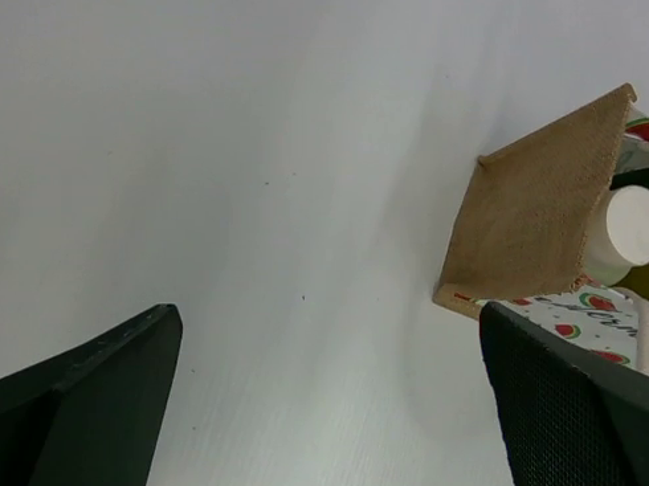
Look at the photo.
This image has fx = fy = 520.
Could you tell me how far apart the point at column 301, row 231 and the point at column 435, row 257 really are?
11.6 cm.
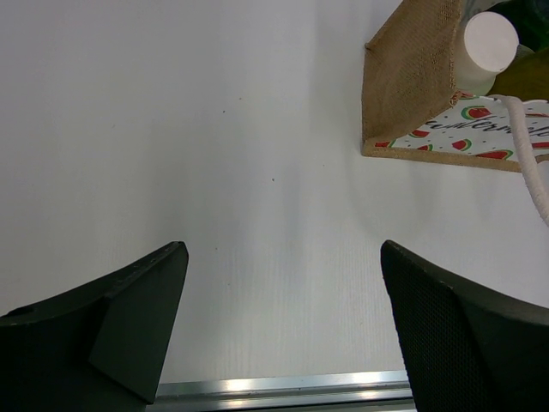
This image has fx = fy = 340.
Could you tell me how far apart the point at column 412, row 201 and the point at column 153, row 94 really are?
31.7 cm.
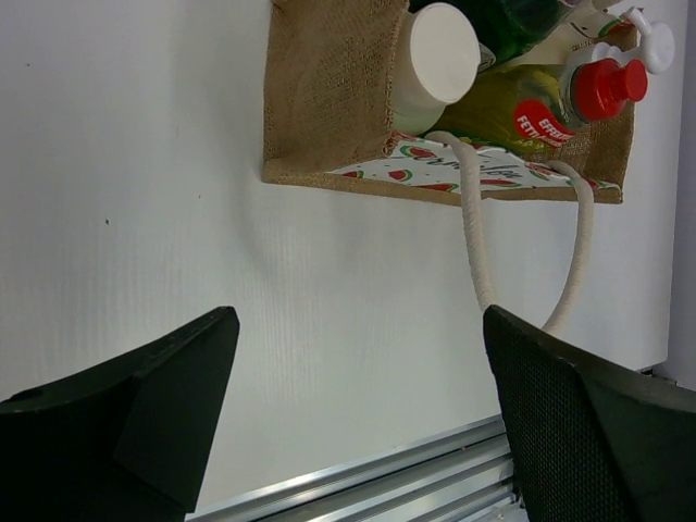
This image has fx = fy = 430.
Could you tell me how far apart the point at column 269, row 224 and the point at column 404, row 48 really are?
17.2 cm.
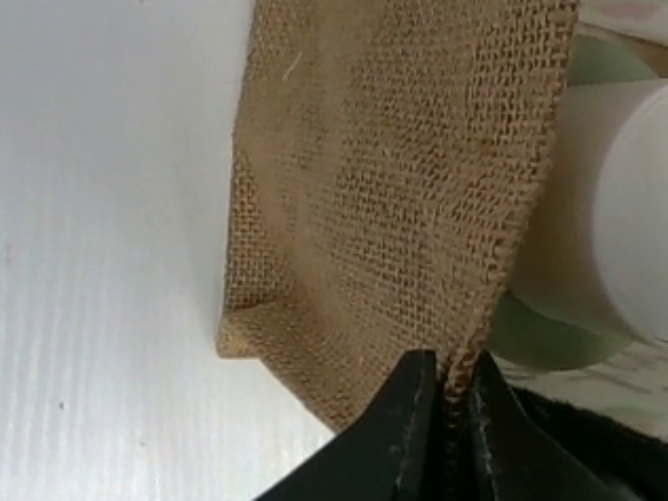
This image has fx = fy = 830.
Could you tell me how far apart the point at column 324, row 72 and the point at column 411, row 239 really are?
6.8 cm.
